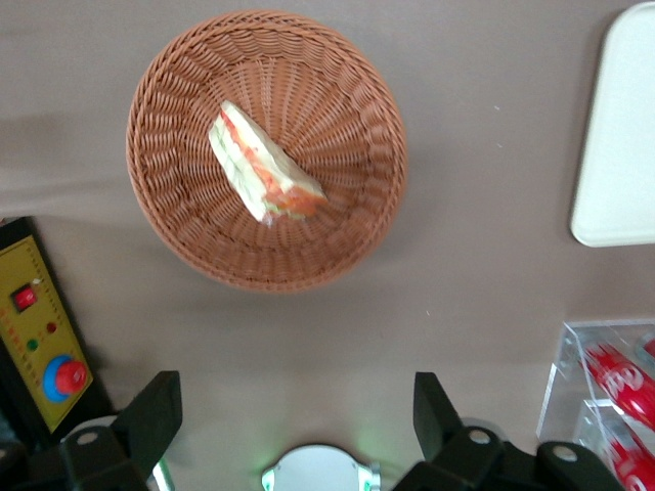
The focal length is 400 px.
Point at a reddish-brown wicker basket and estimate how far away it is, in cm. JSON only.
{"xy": [294, 74], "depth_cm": 42.0}
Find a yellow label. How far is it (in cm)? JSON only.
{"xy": [37, 335], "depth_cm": 47.7}
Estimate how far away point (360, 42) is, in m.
0.42
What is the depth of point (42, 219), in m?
0.50
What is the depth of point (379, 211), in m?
0.44
